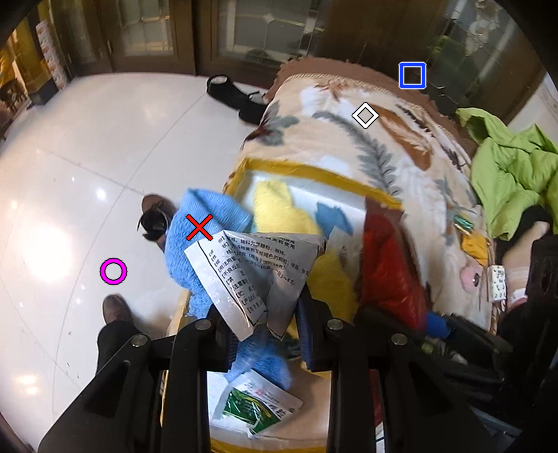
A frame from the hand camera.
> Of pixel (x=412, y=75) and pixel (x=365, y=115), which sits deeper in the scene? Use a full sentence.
Of pixel (x=412, y=75) and pixel (x=365, y=115), the more remote from the camera is pixel (x=412, y=75).
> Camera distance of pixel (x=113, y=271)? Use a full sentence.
Relative to the camera, pixel (x=113, y=271) sits at a depth of 56.1 centimetres.
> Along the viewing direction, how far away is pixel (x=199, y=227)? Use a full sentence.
From the viewpoint of this photo, pixel (x=199, y=227) is 16.4 centimetres away.
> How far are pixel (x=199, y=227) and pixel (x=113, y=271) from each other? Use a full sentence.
In the real scene, pixel (x=199, y=227) and pixel (x=113, y=271) are separated by 61.9 centimetres, point to point.
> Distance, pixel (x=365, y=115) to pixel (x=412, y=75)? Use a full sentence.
distance from pixel (x=365, y=115) to pixel (x=412, y=75) is roughly 72.7 centimetres
